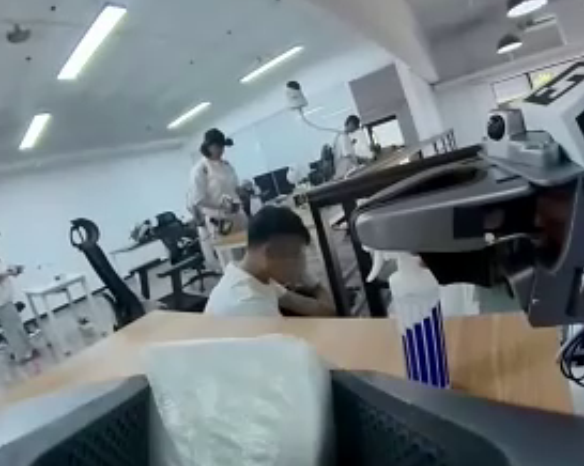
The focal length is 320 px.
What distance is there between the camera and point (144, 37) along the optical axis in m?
3.625

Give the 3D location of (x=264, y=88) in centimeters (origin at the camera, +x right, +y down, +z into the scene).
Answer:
(-46.0, -263.1, 553.6)

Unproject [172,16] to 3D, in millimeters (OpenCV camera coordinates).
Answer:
(-1459, -2794, 3438)

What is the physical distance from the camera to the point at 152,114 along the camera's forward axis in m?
5.763

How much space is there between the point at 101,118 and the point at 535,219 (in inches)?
257.72

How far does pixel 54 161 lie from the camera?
459.2cm

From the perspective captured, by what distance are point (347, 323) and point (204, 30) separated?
484.1cm

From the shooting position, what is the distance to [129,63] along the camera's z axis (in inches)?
160.51

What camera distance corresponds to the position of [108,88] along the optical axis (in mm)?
4503

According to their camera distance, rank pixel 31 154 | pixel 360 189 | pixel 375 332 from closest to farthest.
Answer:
pixel 375 332
pixel 360 189
pixel 31 154

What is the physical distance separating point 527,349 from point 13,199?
5971mm

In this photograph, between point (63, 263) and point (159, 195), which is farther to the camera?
point (159, 195)

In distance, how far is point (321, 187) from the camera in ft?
3.985

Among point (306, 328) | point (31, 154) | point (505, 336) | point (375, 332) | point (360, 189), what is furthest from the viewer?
point (31, 154)

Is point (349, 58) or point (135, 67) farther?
point (349, 58)

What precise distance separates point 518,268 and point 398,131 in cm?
538.9

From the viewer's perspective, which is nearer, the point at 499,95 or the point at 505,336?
the point at 505,336

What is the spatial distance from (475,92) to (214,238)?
6.620 metres

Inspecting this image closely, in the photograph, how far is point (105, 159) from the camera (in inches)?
215.61

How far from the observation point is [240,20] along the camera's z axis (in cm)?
422.3

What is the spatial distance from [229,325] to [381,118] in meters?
5.023

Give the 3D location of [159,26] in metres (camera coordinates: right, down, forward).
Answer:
(-1.679, -2.740, 3.550)

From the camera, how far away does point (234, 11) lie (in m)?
3.902
